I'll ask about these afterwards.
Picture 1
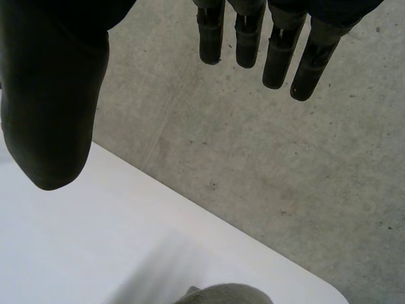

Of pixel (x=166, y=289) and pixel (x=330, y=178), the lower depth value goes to pixel (x=166, y=289).
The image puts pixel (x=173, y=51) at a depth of 68 centimetres.
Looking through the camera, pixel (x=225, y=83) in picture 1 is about 66 centimetres away.
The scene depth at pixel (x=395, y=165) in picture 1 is 59 centimetres.
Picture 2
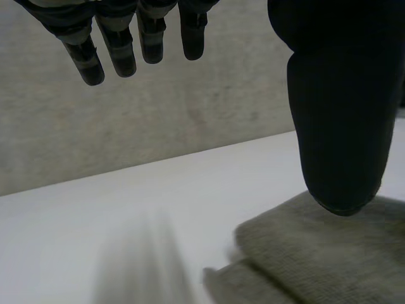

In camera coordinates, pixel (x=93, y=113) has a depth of 62 centimetres.
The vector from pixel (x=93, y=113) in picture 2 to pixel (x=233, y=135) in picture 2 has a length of 39 centimetres.
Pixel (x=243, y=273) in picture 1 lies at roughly 55 centimetres from the camera.
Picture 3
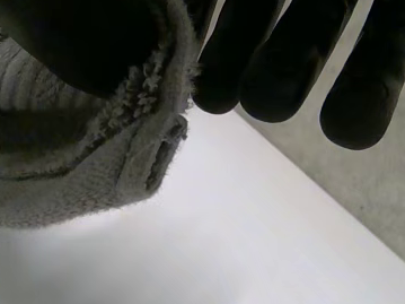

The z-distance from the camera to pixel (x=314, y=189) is 64 centimetres.
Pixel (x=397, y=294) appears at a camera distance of 51 centimetres.
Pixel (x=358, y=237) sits 59 centimetres from the camera.
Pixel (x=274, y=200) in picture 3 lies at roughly 52 centimetres from the camera.
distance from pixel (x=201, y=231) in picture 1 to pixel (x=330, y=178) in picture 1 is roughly 35 centimetres
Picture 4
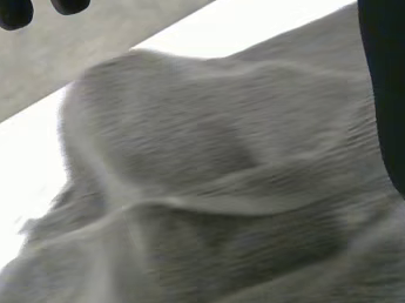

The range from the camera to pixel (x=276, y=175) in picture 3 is 59 centimetres.
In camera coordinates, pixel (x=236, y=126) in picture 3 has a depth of 65 centimetres.
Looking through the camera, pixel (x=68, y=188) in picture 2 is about 59 centimetres away.
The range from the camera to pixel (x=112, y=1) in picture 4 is 68 centimetres.
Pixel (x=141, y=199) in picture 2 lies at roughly 50 centimetres from the camera.
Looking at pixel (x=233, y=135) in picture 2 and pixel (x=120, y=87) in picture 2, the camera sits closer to pixel (x=120, y=87) in picture 2.
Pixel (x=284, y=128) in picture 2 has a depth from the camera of 79 centimetres.
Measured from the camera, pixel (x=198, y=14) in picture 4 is 71 centimetres away.
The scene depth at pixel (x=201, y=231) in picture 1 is 62 centimetres.
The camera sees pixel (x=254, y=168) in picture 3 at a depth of 57 centimetres.
